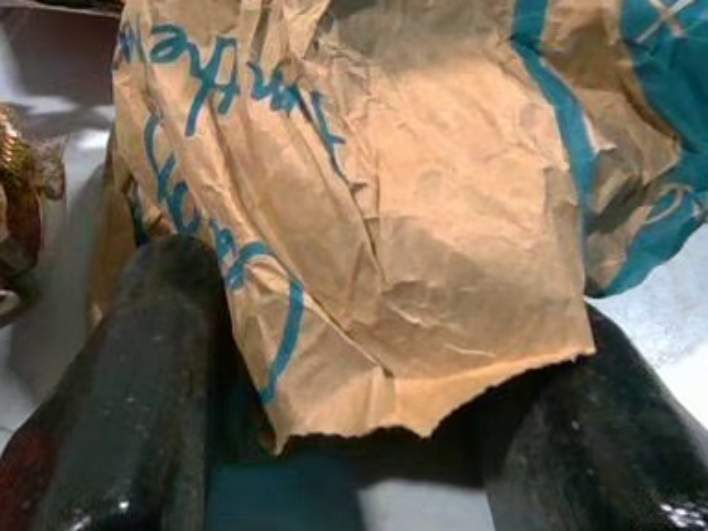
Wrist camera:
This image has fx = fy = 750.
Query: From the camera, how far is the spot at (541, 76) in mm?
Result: I'd estimate 97 mm.
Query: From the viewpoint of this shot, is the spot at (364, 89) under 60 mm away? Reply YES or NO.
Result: NO
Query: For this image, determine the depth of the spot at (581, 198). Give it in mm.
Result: Looks like 92 mm.
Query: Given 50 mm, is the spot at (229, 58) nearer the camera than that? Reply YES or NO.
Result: NO
